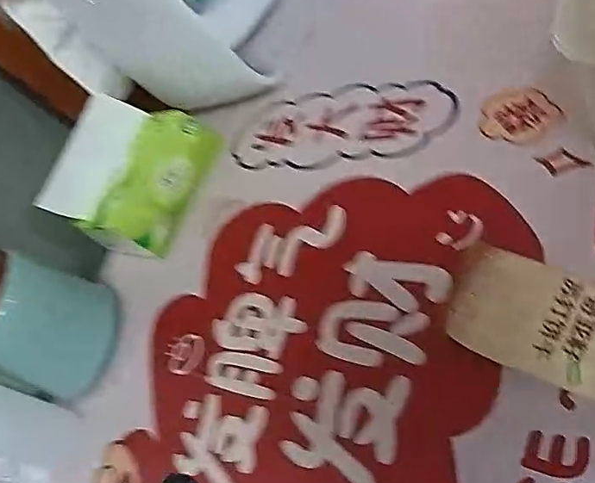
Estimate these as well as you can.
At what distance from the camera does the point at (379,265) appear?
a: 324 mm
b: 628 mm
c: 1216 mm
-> a
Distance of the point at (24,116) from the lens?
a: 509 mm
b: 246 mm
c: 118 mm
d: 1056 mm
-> a
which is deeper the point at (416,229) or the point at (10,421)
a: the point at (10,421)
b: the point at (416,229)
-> a
